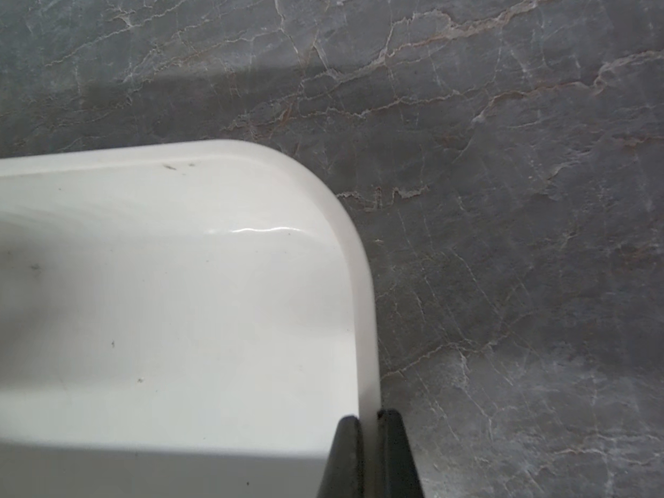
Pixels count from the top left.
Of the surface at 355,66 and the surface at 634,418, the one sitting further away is the surface at 355,66.
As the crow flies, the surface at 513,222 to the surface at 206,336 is 14.9 cm.
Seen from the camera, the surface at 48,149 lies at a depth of 24.3 cm.
